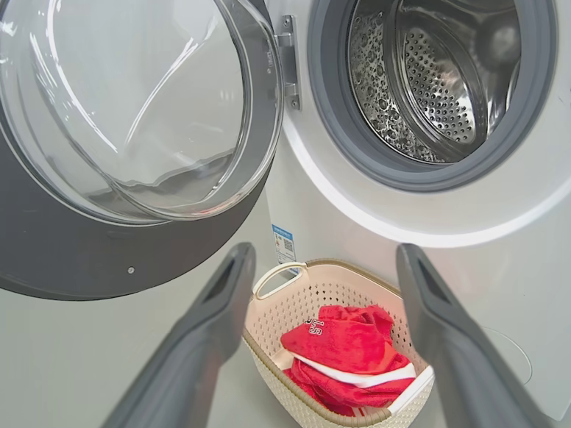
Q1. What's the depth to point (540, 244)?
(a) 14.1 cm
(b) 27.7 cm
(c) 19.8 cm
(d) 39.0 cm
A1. d

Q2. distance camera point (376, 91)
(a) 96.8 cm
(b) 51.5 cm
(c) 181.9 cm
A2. b

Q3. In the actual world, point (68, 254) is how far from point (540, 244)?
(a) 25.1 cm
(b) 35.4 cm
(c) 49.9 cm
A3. c

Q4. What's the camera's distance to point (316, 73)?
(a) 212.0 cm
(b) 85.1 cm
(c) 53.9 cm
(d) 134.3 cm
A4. c

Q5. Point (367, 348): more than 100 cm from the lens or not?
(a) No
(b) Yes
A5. a

